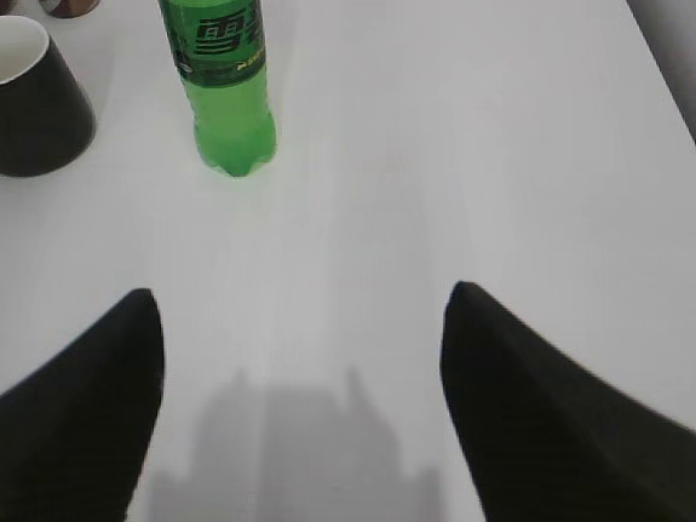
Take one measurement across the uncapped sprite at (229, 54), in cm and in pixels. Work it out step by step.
Actual span ≈ 5.5 cm
Opposite edges: (175, 61), (265, 51)
Span in pixels = √((265 - 175)² + (61 - 51)²) = 91 px
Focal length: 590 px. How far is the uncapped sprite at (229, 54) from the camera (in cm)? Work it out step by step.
Distance = focal length · actual span / span in pixels = 590 · 5.5 / 91 = 35.7 cm
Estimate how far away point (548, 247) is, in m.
0.390
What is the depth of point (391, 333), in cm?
35.7
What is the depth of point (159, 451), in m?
0.323
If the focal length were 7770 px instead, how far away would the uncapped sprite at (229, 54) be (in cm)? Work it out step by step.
Distance = focal length · actual span / span in pixels = 7770 · 5.5 / 91 = 469.6 cm
